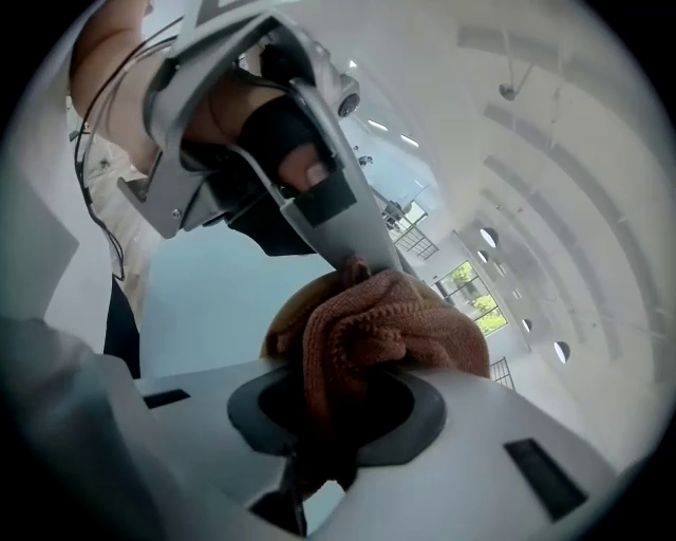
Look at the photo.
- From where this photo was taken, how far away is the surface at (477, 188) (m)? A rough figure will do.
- Its depth is about 3.35 m.
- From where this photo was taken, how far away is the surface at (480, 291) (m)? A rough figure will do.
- The camera is 5.13 m from the surface at (480, 291).
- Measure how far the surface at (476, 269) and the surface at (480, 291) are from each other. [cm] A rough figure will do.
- approx 86 cm
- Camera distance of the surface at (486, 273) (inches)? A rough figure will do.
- The depth is 191 in.
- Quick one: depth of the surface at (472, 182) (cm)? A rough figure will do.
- It's about 316 cm away.
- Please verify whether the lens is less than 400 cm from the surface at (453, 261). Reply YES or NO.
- NO
